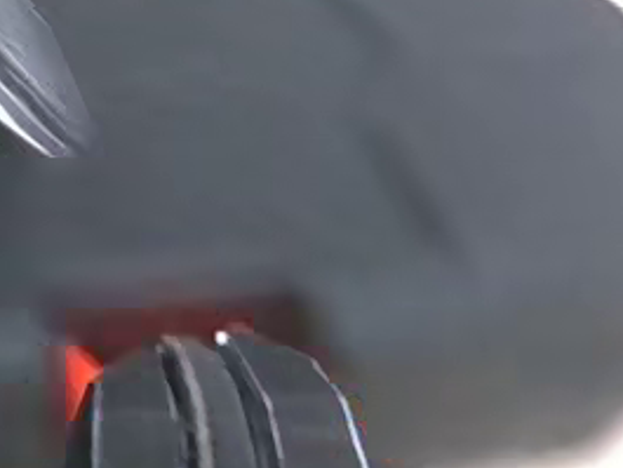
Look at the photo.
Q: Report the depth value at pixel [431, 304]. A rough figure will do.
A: 14 cm
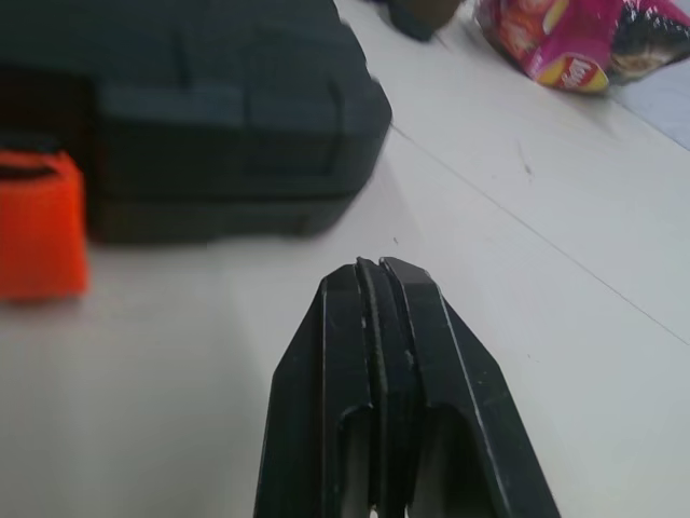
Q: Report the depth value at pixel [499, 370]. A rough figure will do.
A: 6 cm
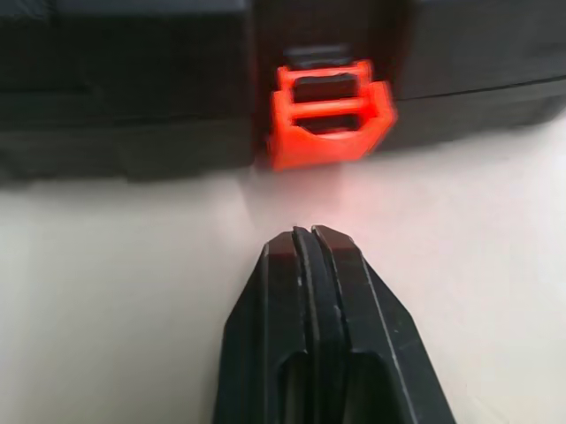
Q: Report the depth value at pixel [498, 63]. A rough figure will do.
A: 9 cm
